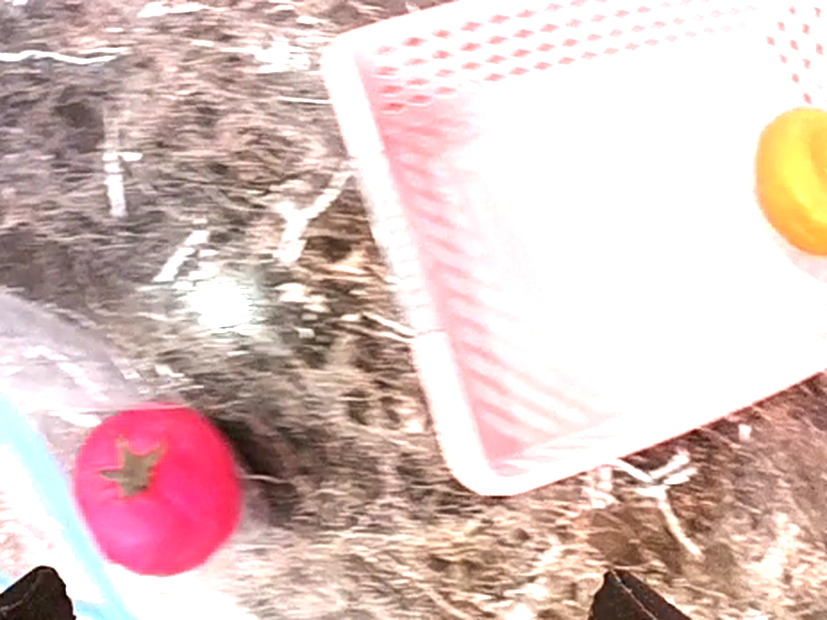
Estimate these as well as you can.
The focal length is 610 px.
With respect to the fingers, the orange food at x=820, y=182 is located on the right.
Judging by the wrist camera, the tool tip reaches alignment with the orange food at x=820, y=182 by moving up.
